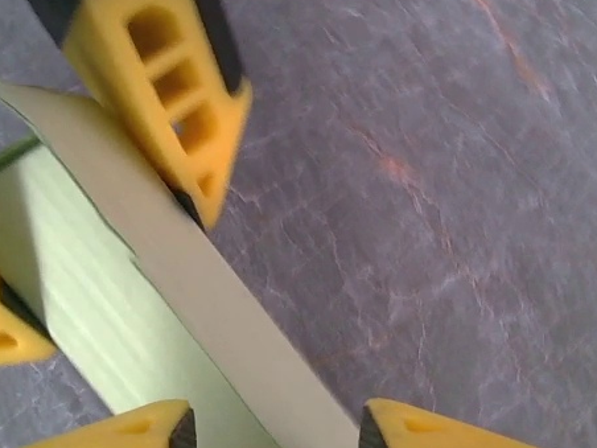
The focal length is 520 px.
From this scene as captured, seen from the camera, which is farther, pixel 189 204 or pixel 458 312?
pixel 458 312

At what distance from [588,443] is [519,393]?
49 mm

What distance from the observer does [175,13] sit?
103 millimetres

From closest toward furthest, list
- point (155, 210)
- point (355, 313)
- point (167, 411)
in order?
point (167, 411), point (155, 210), point (355, 313)

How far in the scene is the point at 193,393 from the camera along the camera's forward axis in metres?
0.110

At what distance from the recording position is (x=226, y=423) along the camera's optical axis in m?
0.110

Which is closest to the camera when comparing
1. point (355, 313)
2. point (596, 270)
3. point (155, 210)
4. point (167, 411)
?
point (167, 411)

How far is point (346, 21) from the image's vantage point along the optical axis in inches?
10.28

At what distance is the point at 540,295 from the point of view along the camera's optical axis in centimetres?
27.3

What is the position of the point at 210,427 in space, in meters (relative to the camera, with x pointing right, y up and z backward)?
(-0.019, -0.044, -0.110)

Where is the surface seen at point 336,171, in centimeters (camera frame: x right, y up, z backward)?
(1.8, 2.5, -24.9)

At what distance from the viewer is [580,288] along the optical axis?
281 millimetres

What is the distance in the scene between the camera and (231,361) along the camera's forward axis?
0.112 m

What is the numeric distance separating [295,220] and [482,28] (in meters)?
0.152

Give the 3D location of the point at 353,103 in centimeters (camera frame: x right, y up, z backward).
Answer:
(2.7, 5.9, -25.6)

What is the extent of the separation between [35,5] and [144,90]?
0.161ft

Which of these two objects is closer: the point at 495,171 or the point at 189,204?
the point at 189,204

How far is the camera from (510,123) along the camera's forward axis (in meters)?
0.281

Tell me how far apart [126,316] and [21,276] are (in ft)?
0.085

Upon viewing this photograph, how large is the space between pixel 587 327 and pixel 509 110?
12.3cm

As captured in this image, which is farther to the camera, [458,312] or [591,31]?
[591,31]

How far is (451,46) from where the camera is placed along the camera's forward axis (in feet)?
0.908

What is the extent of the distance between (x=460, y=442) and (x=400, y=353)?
0.580 feet
